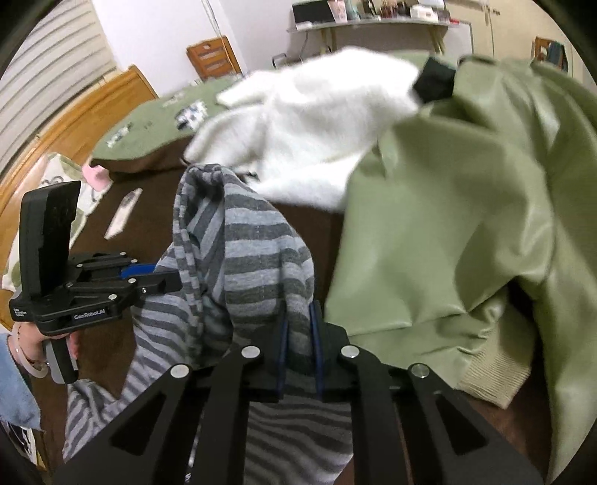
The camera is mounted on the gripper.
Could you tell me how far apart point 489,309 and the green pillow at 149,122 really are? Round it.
Best guess: 84 cm.
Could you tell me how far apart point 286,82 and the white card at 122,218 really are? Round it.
Best guess: 49 cm.
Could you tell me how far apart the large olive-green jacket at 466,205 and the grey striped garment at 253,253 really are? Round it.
Best guess: 17 cm.
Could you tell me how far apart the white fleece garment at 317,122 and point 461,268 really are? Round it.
Best guess: 23 cm.
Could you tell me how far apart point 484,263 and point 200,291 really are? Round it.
Best guess: 21 cm.
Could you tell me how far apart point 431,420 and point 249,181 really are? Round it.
Best guess: 35 cm.
